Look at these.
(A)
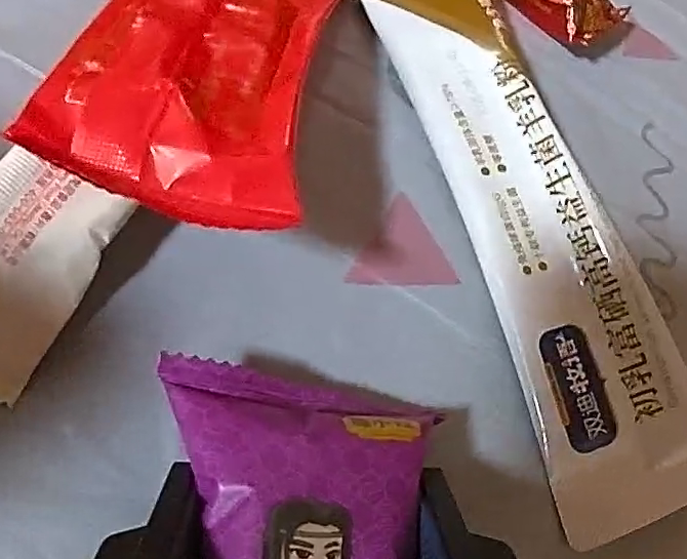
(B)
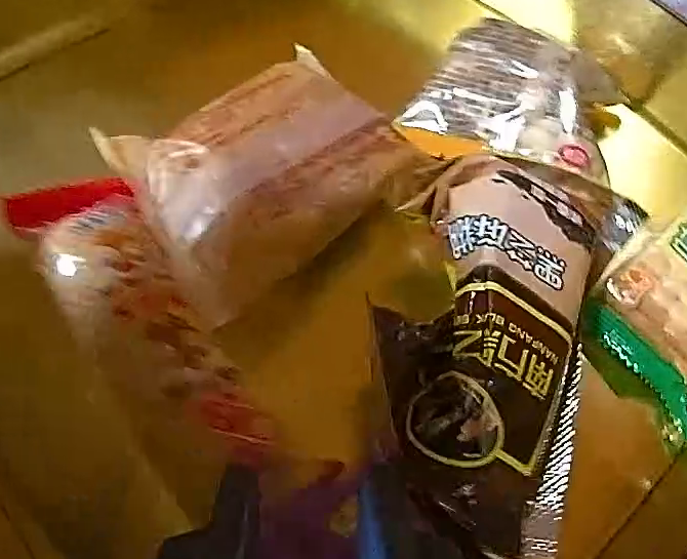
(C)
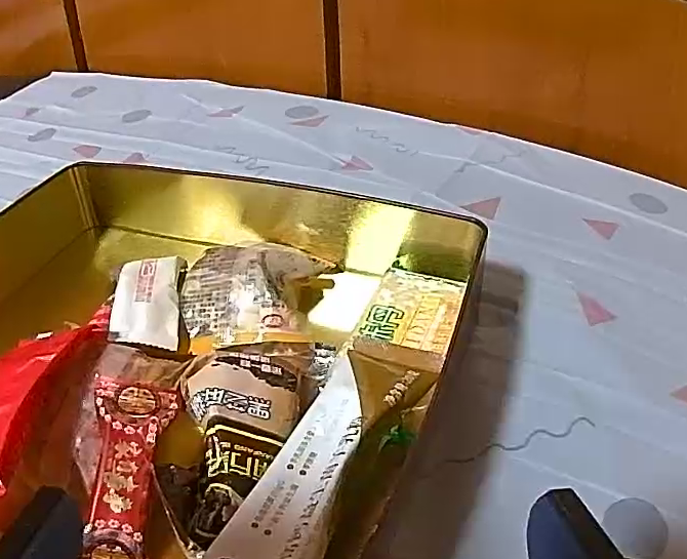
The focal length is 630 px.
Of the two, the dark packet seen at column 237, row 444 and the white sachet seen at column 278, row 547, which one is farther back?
The dark packet.
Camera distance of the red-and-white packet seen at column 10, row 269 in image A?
0.119 meters.
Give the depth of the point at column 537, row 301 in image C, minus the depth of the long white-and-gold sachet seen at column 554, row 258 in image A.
0.195 meters.
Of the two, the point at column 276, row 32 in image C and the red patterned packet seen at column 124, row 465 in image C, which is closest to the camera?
The red patterned packet seen at column 124, row 465 in image C.
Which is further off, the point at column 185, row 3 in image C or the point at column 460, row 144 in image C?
The point at column 185, row 3 in image C.
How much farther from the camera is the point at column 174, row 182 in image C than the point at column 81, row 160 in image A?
0.262 meters.
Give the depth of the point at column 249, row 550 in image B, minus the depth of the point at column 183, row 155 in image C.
-0.413 meters.
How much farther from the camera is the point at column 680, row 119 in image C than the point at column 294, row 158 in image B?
0.278 meters.
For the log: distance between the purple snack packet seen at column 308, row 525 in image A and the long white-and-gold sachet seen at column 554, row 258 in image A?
0.088 meters.
